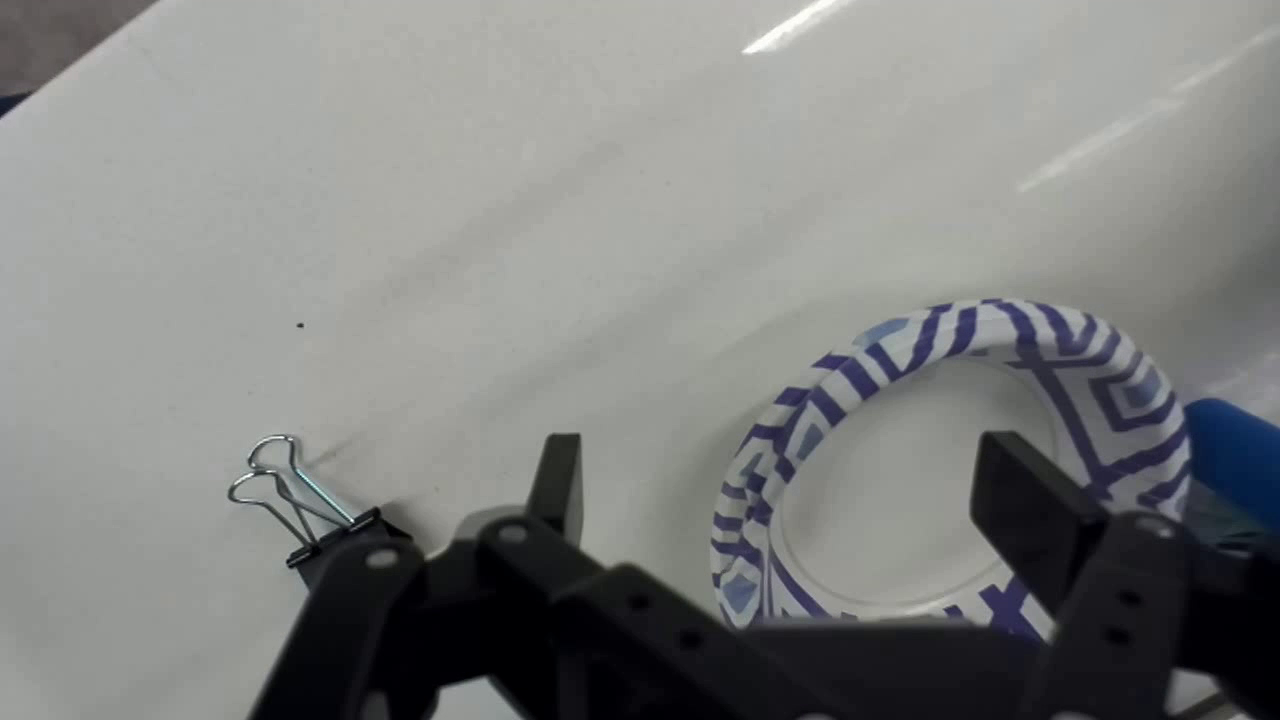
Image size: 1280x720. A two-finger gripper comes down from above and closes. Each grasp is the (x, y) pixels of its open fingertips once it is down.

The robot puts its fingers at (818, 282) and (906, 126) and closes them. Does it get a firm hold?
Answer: No

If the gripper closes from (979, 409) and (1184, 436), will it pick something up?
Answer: No

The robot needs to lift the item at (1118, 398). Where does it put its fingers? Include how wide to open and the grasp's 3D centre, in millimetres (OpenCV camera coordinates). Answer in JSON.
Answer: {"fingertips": [[989, 418], [996, 214]], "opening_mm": 67, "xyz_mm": [108, -13, 227]}

